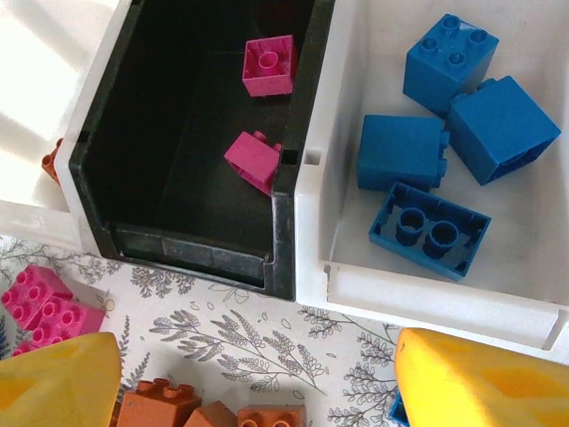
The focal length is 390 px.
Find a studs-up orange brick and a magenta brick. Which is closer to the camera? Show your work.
Studs-up orange brick: pixel (262, 422), depth ≈ 18.9 cm
Magenta brick: pixel (271, 57), depth ≈ 25.5 cm
Depths: 18.9 < 25.5
Closer to the camera: studs-up orange brick
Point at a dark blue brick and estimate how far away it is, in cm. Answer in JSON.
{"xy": [447, 62], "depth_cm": 19.5}
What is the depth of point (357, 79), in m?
0.21
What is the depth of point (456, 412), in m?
0.07
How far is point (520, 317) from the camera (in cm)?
15.3
